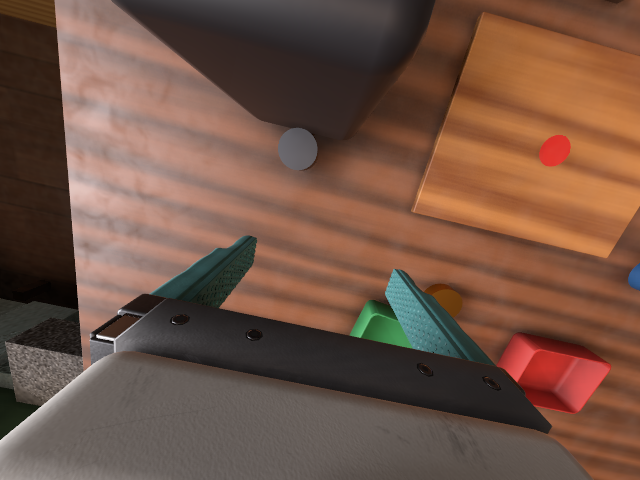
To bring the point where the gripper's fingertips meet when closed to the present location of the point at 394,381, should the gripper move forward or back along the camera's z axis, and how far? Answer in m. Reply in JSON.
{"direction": "back", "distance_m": 0.125}

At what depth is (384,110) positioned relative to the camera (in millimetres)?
276

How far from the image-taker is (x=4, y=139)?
103.2 centimetres

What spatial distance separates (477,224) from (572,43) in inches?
8.26

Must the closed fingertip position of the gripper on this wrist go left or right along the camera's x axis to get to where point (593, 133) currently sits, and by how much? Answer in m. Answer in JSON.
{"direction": "right", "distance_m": 0.322}

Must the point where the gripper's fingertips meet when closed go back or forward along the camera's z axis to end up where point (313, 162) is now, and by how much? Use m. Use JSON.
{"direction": "forward", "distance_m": 0.076}

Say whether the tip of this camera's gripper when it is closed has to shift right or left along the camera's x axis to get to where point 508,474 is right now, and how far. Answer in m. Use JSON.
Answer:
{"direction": "right", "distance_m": 0.034}

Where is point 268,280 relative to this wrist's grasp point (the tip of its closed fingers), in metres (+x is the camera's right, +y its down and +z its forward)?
(-0.080, 0.039, 0.159)

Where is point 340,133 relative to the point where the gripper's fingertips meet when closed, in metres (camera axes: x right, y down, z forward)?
(0.018, -0.128, 0.043)

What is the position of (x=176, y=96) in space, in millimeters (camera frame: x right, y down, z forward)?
(-174, -174, 276)

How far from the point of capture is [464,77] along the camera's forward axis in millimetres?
257

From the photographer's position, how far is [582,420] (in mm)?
409

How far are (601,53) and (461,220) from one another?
0.220 m

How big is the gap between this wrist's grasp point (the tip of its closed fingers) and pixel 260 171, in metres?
0.179

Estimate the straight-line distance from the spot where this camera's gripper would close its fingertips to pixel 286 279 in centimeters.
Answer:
17.0

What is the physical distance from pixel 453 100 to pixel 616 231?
0.934 ft

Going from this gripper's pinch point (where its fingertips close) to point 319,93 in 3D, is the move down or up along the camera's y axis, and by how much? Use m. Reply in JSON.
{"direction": "up", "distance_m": 0.103}

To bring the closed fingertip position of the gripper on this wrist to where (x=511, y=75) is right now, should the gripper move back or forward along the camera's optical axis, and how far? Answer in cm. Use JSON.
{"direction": "forward", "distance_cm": 7.1}

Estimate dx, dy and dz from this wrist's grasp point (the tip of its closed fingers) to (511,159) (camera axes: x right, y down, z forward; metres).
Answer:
(0.233, -0.120, 0.095)

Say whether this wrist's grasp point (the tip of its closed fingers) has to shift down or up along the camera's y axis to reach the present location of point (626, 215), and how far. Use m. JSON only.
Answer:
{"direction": "up", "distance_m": 0.053}
